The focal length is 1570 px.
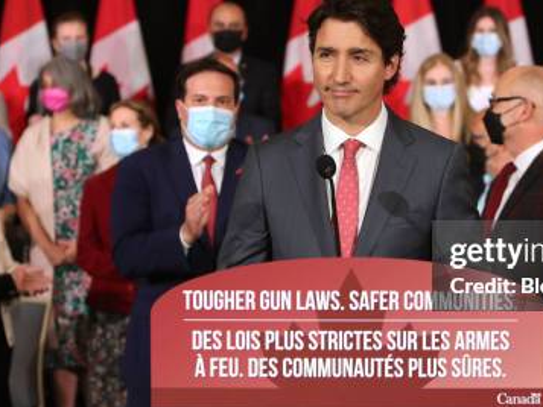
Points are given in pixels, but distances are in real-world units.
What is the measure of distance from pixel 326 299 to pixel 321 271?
0.19 ft

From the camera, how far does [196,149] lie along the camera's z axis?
4944mm

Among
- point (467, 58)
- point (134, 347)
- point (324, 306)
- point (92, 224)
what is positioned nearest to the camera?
point (324, 306)

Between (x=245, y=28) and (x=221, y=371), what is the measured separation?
5140mm

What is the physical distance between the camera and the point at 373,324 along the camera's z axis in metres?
3.13

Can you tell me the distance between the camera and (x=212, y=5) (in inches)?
345

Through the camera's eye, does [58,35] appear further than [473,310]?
Yes

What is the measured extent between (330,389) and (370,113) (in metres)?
0.73

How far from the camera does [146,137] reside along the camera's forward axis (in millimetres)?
6771

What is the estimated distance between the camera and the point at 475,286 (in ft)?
10.5

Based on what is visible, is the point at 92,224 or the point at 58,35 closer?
the point at 92,224

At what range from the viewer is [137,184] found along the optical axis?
4.93 m

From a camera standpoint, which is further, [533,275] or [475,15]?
[475,15]

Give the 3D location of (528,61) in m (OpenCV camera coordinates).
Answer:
(1.39, -0.77, 8.45)

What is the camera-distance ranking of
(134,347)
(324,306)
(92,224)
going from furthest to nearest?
(92,224), (134,347), (324,306)

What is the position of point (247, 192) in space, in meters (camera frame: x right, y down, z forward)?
(-0.06, -0.03, 3.63)

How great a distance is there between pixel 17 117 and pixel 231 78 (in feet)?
11.9

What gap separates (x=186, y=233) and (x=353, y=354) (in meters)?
1.57

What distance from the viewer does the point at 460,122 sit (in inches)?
283

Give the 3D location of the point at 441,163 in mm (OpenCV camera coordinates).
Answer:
(391, -92, 3599)

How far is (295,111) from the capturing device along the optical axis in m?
8.59

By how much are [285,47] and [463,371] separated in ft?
20.4

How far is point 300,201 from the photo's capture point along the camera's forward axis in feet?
11.6
